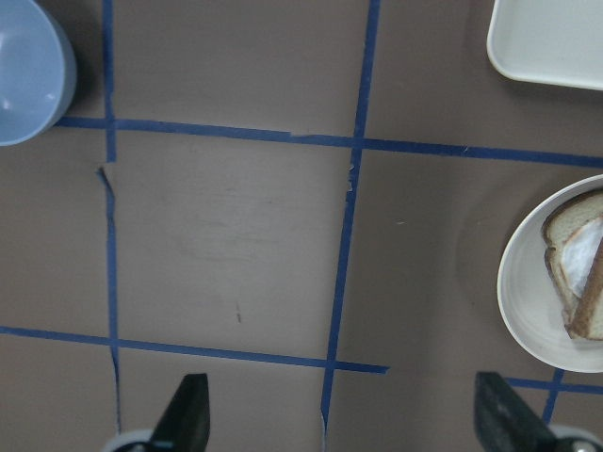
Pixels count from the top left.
the bread at (572, 230) ahead of fingertips along the gripper's axis - 21.8 centimetres
forward distance from the fingertips along the approach axis to the plate at (529, 298) - 25.0 centimetres
EE-frame vertical error the bread at (572, 230) - Up by 3.2 centimetres
end effector lateral offset to the bread at (572, 230) - Right by 21.9 centimetres
the plate at (529, 298) left or right of hand - Right
